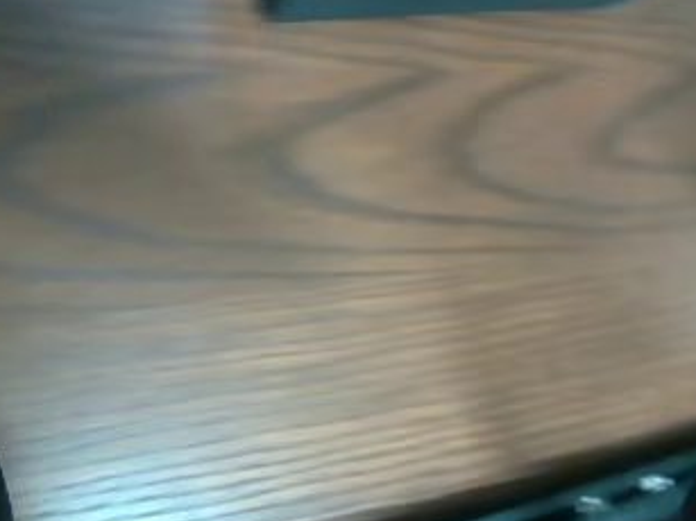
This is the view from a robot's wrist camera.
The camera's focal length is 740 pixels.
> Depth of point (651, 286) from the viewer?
0.403 m
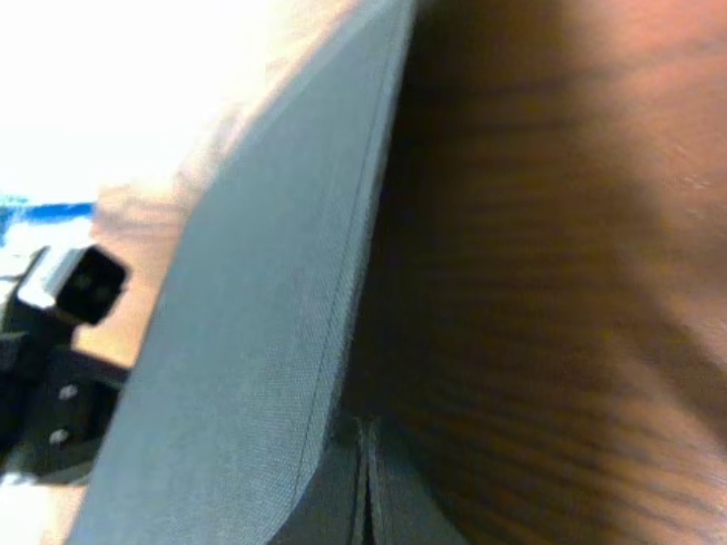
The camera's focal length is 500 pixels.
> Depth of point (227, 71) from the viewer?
0.386 m
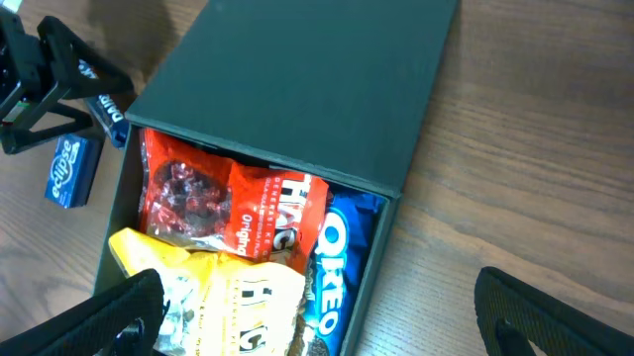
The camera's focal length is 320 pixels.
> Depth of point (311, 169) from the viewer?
0.188 m
